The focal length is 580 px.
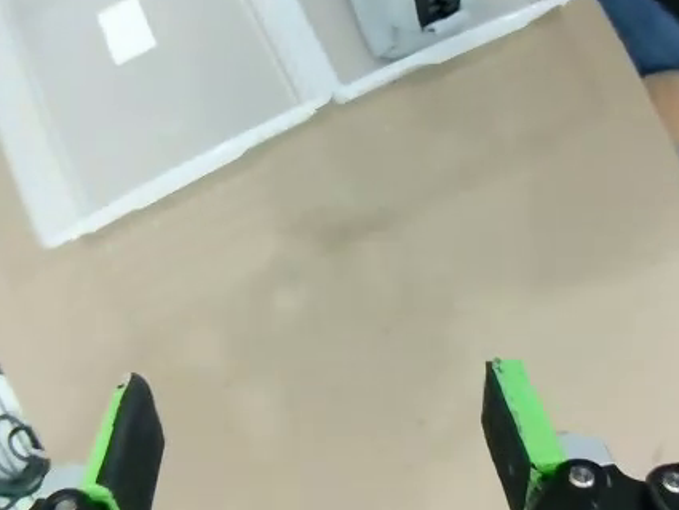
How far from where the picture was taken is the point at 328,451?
1.435 ft

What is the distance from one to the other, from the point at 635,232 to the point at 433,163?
0.16 metres

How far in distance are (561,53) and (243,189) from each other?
0.28 metres

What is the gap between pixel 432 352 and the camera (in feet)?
1.41

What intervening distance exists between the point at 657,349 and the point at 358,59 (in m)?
0.32

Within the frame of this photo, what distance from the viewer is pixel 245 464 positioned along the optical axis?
0.45 meters

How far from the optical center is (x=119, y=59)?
1.343ft

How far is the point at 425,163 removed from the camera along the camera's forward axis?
1.439 feet

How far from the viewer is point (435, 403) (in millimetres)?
427

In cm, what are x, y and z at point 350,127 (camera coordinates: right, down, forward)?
(0.8, -10.0, 45.0)

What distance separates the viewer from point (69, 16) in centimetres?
40.2

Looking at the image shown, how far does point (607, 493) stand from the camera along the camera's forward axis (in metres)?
0.09

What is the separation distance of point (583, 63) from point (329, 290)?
268mm

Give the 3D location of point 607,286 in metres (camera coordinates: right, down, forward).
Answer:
(0.201, 0.024, 0.406)

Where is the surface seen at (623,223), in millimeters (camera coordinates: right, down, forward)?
(214, -24, 405)

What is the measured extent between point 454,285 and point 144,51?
0.967ft

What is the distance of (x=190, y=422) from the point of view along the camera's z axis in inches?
17.97

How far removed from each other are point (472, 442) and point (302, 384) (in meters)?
0.14
